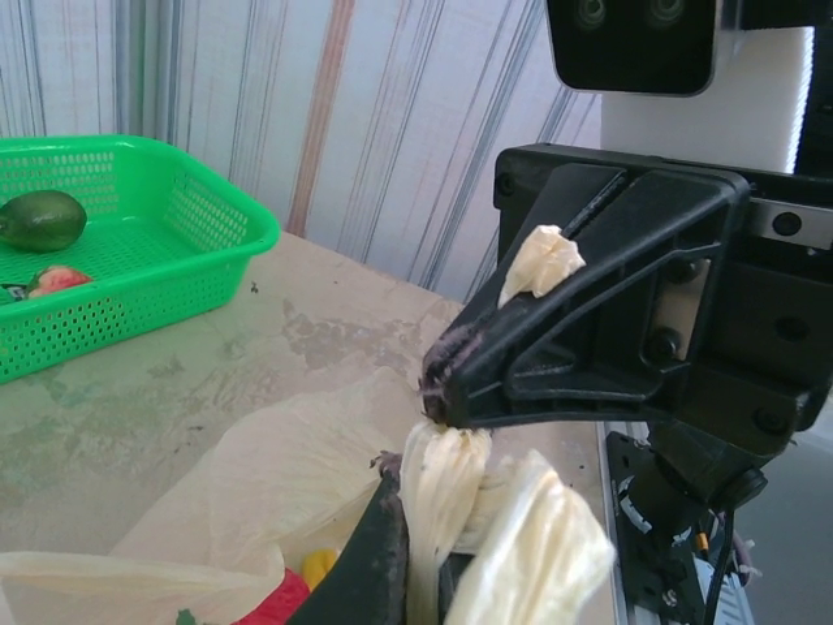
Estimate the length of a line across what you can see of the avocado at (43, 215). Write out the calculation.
Physical size ≈ 6.2 cm
Opposite edges: (43, 190), (43, 251)
Size in pixels = 251 - 190 = 61 px
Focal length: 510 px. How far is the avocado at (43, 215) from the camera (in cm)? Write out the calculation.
Distance from the camera = focal length · physical size / size in pixels = 510 · 6.2 / 61 = 51.8 cm
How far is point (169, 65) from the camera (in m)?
0.710
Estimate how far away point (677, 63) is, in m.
0.115
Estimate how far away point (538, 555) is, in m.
0.066
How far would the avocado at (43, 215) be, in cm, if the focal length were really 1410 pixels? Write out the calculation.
Distance from the camera = focal length · physical size / size in pixels = 1410 · 6.2 / 61 = 143.3 cm
